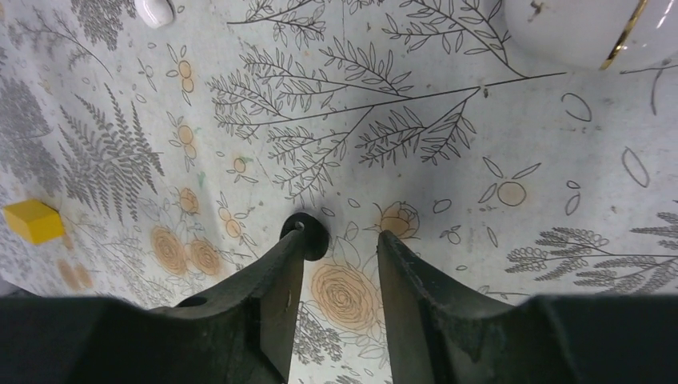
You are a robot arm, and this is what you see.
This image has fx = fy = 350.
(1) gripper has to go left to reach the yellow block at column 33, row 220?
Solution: yep
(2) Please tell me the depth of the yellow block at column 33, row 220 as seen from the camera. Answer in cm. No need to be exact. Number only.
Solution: 32
